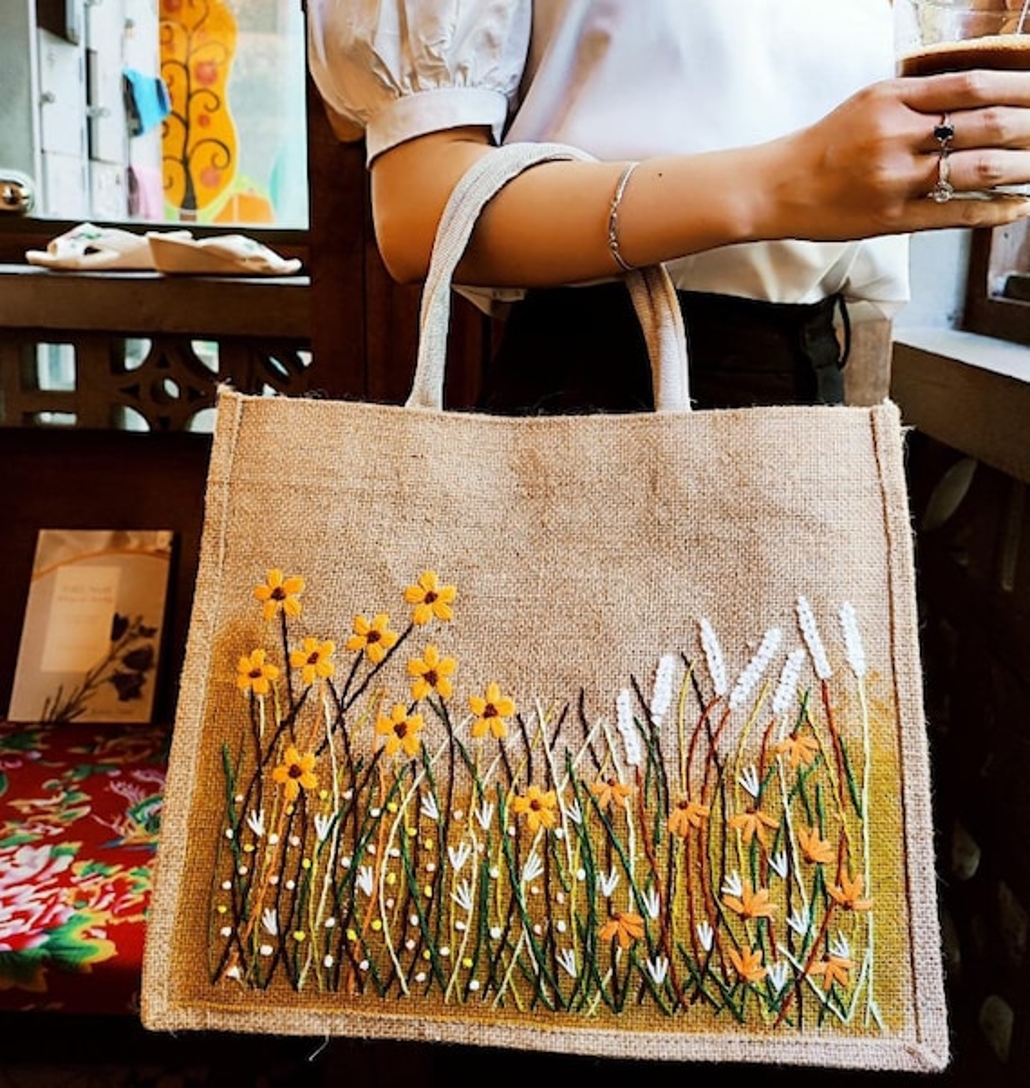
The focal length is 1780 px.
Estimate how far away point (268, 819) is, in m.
0.991
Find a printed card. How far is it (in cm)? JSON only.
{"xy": [93, 626], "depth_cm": 175.2}
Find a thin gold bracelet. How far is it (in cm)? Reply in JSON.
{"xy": [615, 217], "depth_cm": 100.0}
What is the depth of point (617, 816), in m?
0.973
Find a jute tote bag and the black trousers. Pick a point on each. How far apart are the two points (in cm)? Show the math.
Jute tote bag: pixel (555, 723), depth ≈ 98.0 cm
Black trousers: pixel (617, 362), depth ≈ 110.1 cm
Difference in the image plane ≈ 21.5 cm
Depth difference = 110.1 − 98.0 = 12.1 cm
Total distance = √(difference in the image plane² + depth difference²) = √(21.5² + 12.1²) = 24.7 cm
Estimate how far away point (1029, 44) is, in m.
0.923
